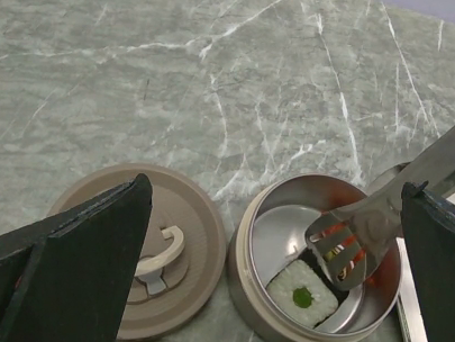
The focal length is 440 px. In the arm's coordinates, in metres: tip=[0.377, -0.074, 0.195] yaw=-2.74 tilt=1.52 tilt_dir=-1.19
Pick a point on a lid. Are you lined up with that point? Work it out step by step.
Lid: pixel (179, 269)
Spot straight below the gripper: (189, 310)
Error right in the image ≈ -0.010 m
Error up in the image ≈ 0.024 m
Image right, in the arm's axes = (cos(yaw), sin(yaw)) = (cos(-2.74), sin(-2.74)) = (-0.920, -0.391)
Image up, in the arm's axes = (-sin(yaw), cos(yaw)) = (0.391, -0.920)
Move = error right × image right + error up × image up = -0.010 × (-0.920, -0.391) + 0.024 × (0.391, -0.920) = (0.019, -0.018) m
Goal = tip + move = (0.377, -0.074) + (0.019, -0.018) = (0.396, -0.092) m
Distance to move = √(0.019² + (-0.018)²) = 0.026 m
Lined up (within 0.02 m)? 0.026 ≥ 0.02, so no
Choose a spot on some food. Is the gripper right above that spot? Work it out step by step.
Food: pixel (297, 289)
Spot straight below the gripper: (189, 310)
Error right in the image ≈ 0.064 m
Error up in the image ≈ 0.014 m
Image right, in the arm's axes = (cos(yaw), sin(yaw)) = (cos(-2.74), sin(-2.74)) = (-0.920, -0.391)
Image up, in the arm's axes = (-sin(yaw), cos(yaw)) = (0.391, -0.920)
Move = error right × image right + error up × image up = 0.064 × (-0.920, -0.391) + 0.014 × (0.391, -0.920) = (-0.053, -0.038) m
Goal = tip + move = (0.377, -0.074) + (-0.053, -0.038) = (0.324, -0.112) m
Distance to move = √((-0.053)² + (-0.038)²) = 0.065 m
Lined up (within 0.02 m)? 0.065 ≥ 0.02, so no
